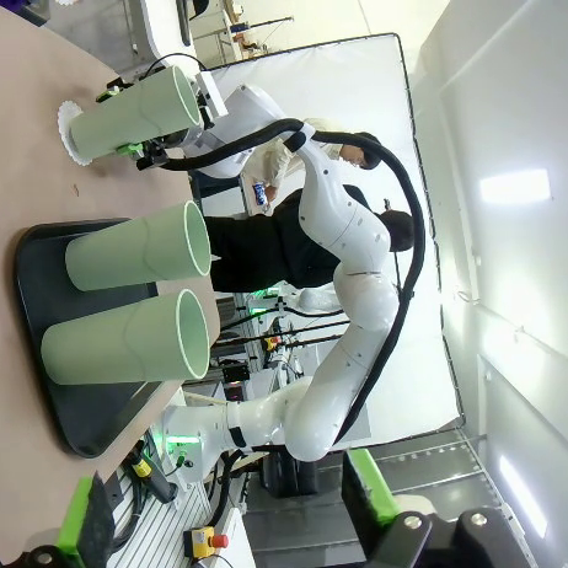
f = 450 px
Whats the length of the cups
Roughly is fine.

7 inches

For my lab report, what is the width of the cups? Roughly is fine.

3 inches

How far is the cups from where the picture was taken? Roughly is fine.

18 inches

